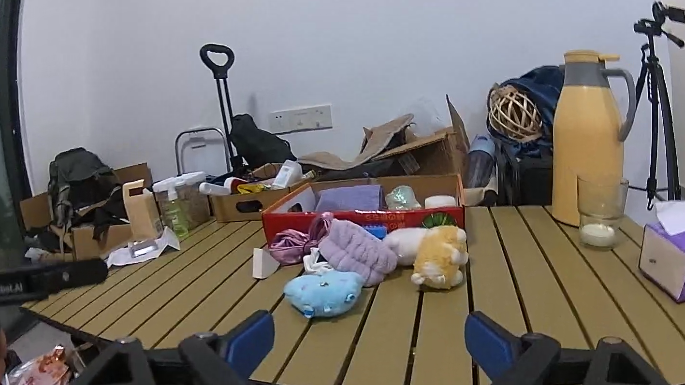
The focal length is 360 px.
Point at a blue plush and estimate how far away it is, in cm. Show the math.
Pixel: (327, 293)
Edges: (289, 300), (360, 288)
Apparent size = sqrt((360 - 289)^2 + (300 - 288)^2) = 72 px
True size ≈ 8.2 cm
Depth = focal length * true size / apparent size = 360 * 8.2 / 72 = 41.0 cm
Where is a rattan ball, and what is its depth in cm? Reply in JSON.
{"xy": [513, 115], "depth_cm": 99.7}
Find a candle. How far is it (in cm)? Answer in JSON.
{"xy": [599, 235], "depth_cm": 45.4}
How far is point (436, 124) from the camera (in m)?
1.134
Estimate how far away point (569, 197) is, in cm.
54.9
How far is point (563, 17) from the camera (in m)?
0.975
